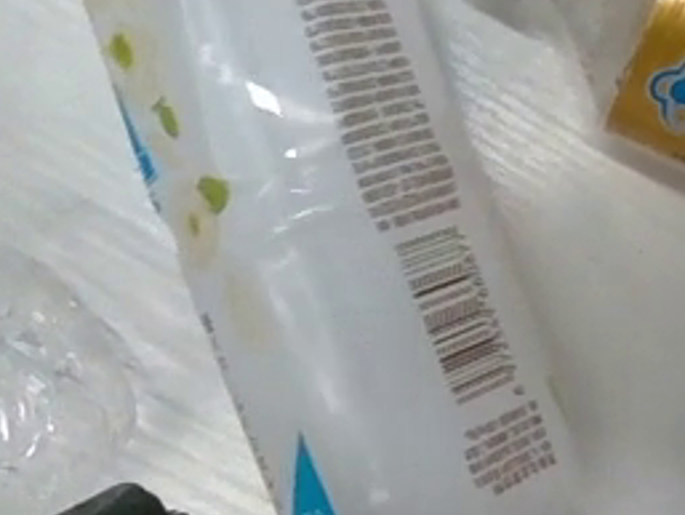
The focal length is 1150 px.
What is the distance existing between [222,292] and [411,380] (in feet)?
0.127

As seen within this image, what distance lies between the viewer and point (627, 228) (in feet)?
0.850

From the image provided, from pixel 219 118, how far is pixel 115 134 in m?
0.071

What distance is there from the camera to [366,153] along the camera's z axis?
0.207 meters

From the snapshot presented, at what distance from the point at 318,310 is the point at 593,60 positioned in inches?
2.87

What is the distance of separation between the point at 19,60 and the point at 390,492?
0.138m

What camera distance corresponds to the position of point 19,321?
281 mm

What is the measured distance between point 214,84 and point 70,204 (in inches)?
3.14

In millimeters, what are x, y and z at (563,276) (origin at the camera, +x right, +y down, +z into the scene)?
(51, 4, 261)

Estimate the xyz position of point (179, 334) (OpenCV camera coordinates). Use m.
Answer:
(-0.037, 0.018, 0.275)

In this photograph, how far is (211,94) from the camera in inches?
8.32

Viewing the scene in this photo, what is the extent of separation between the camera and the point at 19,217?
280 millimetres

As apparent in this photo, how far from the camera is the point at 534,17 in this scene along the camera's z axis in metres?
0.261

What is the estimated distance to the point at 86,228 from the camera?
278mm

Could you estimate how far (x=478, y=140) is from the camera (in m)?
0.264

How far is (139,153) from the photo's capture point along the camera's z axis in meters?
0.225

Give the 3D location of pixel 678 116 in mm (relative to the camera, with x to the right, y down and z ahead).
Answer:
(62, -26, 209)
